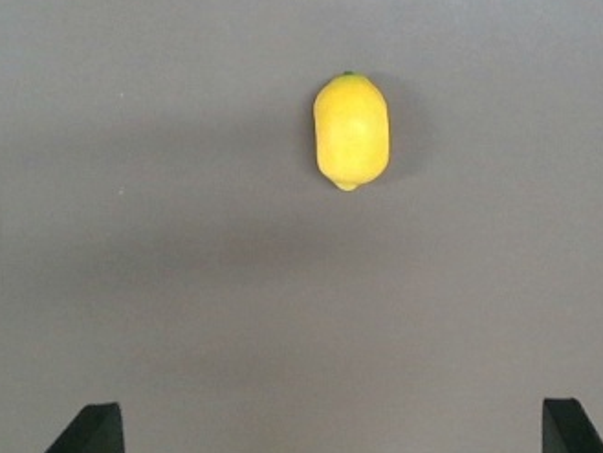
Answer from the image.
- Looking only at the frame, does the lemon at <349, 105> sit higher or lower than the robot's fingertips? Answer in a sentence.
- The lemon at <349, 105> is higher in the frame.
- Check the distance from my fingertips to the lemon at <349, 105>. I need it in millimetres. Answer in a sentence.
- From the end effector fingertips to the lemon at <349, 105> it is 384 mm.
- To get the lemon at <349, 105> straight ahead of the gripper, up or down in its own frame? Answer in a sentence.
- To aim directly at the lemon at <349, 105>, the end effector must shift, in its own frame, up.
